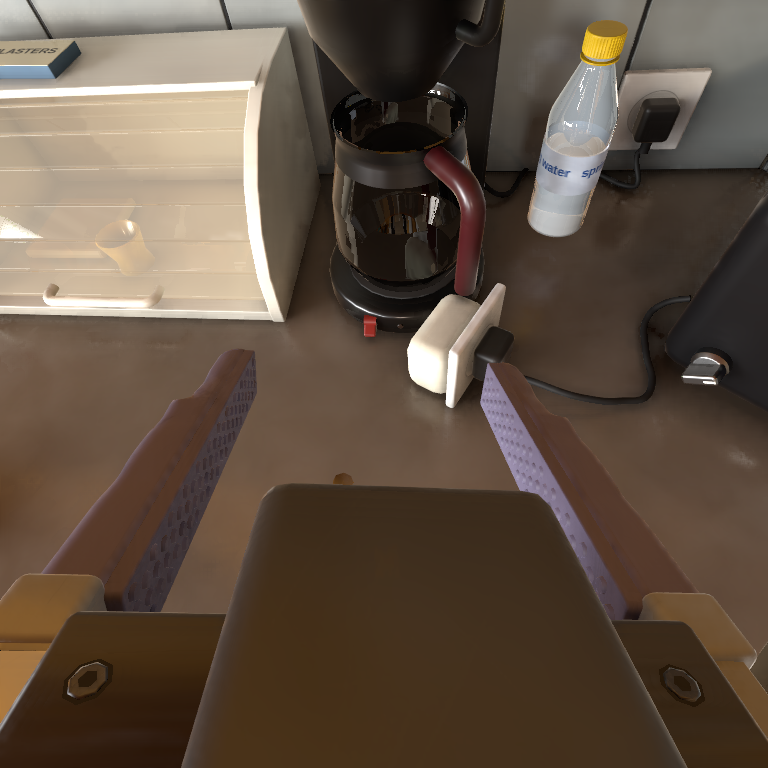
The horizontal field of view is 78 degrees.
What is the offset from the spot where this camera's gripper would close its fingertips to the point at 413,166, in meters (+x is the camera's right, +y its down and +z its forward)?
(0.026, -0.161, 0.184)

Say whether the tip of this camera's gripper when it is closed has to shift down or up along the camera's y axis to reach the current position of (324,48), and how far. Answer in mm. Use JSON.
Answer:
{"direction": "up", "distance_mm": 210}

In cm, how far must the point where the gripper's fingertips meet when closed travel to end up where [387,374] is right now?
28.3

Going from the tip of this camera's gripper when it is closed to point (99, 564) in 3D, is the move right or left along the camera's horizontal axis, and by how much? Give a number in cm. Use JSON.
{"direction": "left", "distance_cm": 4.2}

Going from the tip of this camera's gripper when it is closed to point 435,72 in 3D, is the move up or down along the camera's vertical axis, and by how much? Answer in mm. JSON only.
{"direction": "up", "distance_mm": 205}

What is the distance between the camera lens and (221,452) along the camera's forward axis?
124mm

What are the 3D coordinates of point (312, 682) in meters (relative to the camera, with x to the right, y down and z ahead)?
(-0.005, 0.020, 0.031)

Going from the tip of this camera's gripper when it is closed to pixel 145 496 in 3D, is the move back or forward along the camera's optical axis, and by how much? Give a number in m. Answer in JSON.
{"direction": "back", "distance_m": 0.077}

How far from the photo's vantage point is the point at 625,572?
0.084m

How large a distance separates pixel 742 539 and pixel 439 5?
1.349ft

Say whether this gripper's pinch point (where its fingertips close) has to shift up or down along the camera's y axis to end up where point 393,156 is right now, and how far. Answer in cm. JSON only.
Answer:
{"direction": "up", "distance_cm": 16.4}

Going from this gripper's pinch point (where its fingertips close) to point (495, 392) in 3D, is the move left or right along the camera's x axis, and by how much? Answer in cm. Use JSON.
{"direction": "right", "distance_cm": 4.1}

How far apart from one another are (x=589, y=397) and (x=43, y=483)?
1.585ft

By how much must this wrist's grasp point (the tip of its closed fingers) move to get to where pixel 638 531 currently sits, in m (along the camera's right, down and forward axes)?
(0.055, 0.032, -0.075)

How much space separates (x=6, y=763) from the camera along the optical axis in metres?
0.044

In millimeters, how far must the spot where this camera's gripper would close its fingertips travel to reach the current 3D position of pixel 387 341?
306

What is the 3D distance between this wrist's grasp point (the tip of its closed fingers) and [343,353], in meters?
0.303

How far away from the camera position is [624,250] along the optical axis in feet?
1.682

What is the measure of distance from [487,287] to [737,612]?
341 mm

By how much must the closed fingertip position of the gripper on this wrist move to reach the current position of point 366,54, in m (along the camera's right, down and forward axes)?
(-0.006, -0.197, 0.116)
